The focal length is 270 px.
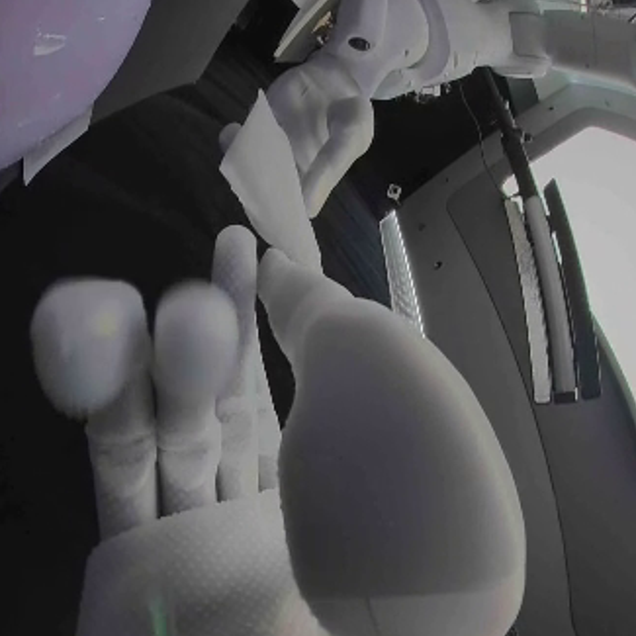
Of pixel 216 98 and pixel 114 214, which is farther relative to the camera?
pixel 216 98

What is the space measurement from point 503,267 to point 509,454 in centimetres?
119.6

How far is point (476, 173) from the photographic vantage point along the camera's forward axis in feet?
8.18

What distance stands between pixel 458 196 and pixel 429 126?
2.646 feet

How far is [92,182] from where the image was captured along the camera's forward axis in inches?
20.95

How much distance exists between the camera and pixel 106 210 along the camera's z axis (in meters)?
0.55

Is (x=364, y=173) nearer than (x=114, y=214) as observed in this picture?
No

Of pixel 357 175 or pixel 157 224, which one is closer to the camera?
pixel 157 224

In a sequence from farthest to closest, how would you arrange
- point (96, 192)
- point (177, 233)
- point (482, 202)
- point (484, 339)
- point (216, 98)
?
1. point (482, 202)
2. point (484, 339)
3. point (216, 98)
4. point (177, 233)
5. point (96, 192)

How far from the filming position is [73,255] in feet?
1.47

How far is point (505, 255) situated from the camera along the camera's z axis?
6.078ft

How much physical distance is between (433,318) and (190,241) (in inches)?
75.38

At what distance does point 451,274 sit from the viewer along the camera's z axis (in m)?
2.19

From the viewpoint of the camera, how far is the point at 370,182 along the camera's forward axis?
3.06 m

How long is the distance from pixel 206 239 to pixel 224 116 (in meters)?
0.70

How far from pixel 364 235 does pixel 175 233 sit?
1.93 meters

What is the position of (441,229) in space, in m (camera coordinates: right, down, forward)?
(1.262, -0.750, 2.531)

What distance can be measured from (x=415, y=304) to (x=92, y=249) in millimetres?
2244

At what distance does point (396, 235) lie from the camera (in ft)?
9.48

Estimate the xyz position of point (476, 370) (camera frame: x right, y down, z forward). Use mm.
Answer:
(1104, 260, 1630)

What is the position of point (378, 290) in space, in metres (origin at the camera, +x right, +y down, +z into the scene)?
(0.497, -0.186, 2.142)

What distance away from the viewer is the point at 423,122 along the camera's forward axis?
2.71 m

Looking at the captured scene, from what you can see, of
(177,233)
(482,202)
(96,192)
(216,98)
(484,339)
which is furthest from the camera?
(482,202)
